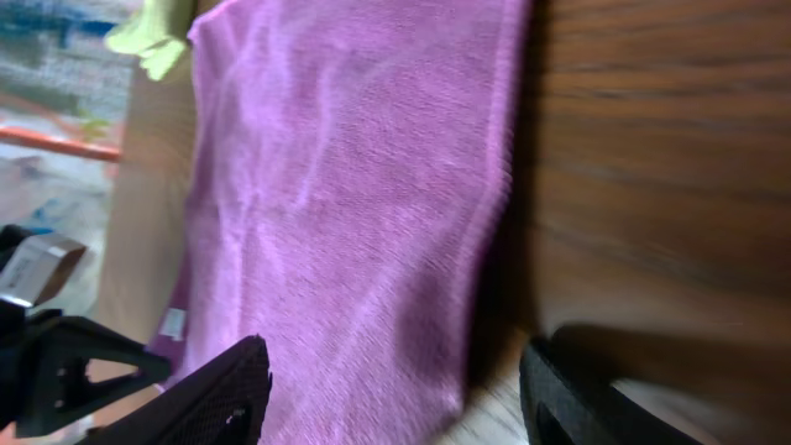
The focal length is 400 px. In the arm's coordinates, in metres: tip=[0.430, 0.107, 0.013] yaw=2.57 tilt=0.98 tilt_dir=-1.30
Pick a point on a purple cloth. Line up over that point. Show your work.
Purple cloth: at (355, 90)
Where the gripper would land: (451, 356)
Offset right in the picture ~ -0.047 m
Offset up in the picture ~ 0.095 m
Picture right, in the arm's axes = (cos(yaw), sin(yaw)) = (cos(2.57), sin(2.57)) = (-0.841, 0.541)
Picture up, in the arm's axes = (-sin(yaw), cos(yaw)) = (-0.541, -0.841)
Move = offset right * picture right + offset up * picture up = -0.047 * (-0.841, 0.541) + 0.095 * (-0.541, -0.841) = (-0.012, -0.105) m
New position = tip + move = (0.430, 0.107) + (-0.012, -0.105) = (0.418, 0.002) m
Distance to move = sqrt((-0.012)**2 + (-0.105)**2) = 0.106 m
Lined up before moving (within 0.02 m)? 0.106 >= 0.02, so no
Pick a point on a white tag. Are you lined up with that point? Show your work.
White tag: at (171, 328)
Where the gripper would land: (451, 356)
Offset right in the picture ~ -0.273 m
Offset up in the picture ~ -0.015 m (measured in the arm's xy plane; from this camera angle, the point appears above the landing spot)
Picture right, in the arm's axes = (cos(yaw), sin(yaw)) = (cos(2.57), sin(2.57)) = (-0.841, 0.541)
Picture up, in the arm's axes = (-sin(yaw), cos(yaw)) = (-0.541, -0.841)
Move = offset right * picture right + offset up * picture up = -0.273 * (-0.841, 0.541) + (-0.015) * (-0.541, -0.841) = (0.238, -0.135) m
New position = tip + move = (0.430, 0.107) + (0.238, -0.135) = (0.668, -0.028) m
Distance to move = sqrt(0.238**2 + (-0.135)**2) = 0.274 m
Lined up (within 0.02 m)? 0.274 >= 0.02, so no
